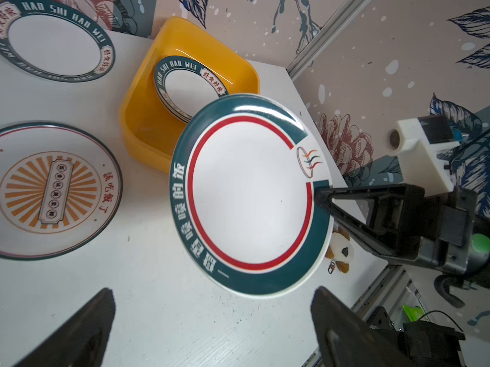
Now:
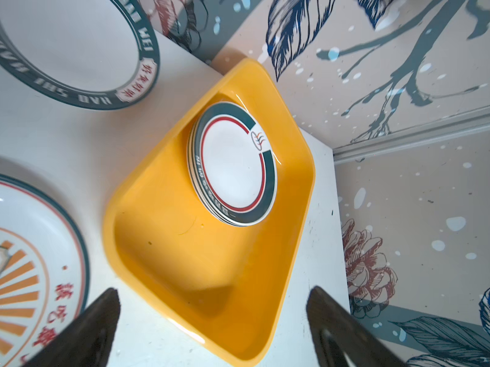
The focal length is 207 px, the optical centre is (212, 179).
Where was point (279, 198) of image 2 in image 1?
hidden
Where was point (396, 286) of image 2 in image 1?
[372, 143]
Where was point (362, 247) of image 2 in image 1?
[338, 130]
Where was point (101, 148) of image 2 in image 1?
[98, 105]
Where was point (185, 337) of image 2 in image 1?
hidden
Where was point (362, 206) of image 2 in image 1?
[326, 99]
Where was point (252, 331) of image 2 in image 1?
hidden
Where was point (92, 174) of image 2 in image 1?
[99, 120]
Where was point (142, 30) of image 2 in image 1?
[94, 31]
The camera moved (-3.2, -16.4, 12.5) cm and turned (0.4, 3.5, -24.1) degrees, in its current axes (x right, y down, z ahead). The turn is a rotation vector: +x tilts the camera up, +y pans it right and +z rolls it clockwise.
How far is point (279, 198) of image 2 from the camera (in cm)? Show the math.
Same point in image 1: hidden, so can't triangulate
Estimated depth: about 41.2 cm
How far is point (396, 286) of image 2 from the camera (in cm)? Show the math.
Same point in image 1: (372, 143)
Lens distortion: small, but non-square pixels can throw off triangulation
Estimated depth: about 55.4 cm
